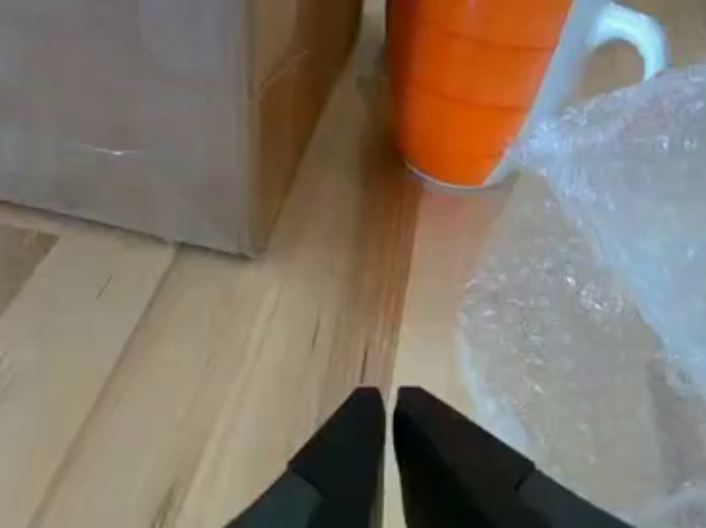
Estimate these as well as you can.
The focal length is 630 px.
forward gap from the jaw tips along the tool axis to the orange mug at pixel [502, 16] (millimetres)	148
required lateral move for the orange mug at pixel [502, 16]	right
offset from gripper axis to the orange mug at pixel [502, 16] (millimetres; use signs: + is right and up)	[50, 77]
